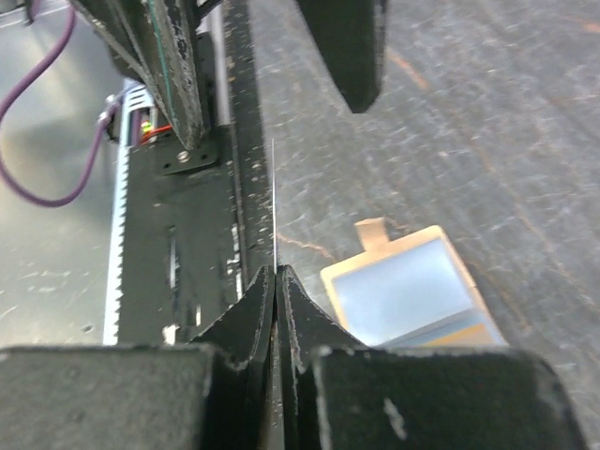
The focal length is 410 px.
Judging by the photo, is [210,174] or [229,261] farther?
[210,174]

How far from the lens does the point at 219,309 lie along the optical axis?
13.42 inches

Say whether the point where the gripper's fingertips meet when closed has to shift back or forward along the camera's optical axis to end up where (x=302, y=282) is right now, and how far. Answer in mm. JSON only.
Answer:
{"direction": "forward", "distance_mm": 190}

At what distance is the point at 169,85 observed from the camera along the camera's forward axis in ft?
0.355

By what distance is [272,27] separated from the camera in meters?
0.485

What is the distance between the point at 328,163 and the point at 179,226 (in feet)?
0.503

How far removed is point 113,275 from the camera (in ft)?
1.214

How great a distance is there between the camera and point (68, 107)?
0.486 meters

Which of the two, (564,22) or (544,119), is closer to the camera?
(544,119)

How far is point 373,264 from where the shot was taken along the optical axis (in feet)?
1.017

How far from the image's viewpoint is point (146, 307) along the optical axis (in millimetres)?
349

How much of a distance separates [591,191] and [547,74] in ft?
0.414

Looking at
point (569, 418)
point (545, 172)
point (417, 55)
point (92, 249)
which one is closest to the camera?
point (569, 418)

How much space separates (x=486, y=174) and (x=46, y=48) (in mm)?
591

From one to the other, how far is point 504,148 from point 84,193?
0.414m

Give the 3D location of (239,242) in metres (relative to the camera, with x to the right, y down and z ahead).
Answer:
(-0.055, 0.016, 0.367)

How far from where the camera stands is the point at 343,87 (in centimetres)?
13.9

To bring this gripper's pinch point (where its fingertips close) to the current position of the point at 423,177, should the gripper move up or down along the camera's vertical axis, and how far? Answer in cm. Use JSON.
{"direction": "up", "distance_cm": 5.9}

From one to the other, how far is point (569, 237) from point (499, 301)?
76mm

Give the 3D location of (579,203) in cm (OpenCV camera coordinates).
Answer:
(22.0, -1.7, 32.7)

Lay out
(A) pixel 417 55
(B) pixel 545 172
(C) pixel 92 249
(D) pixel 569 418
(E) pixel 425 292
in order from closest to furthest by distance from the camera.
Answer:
(D) pixel 569 418, (E) pixel 425 292, (B) pixel 545 172, (C) pixel 92 249, (A) pixel 417 55

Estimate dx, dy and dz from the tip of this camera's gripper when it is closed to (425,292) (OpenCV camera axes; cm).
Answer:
(10.1, 3.2, 15.7)

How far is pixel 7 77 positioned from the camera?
539mm

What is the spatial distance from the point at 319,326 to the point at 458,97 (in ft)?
1.203

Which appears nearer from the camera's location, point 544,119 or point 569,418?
point 569,418

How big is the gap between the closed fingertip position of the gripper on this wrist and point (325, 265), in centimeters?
19.6

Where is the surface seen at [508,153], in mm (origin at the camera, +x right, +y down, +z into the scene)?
(180, -62, 358)
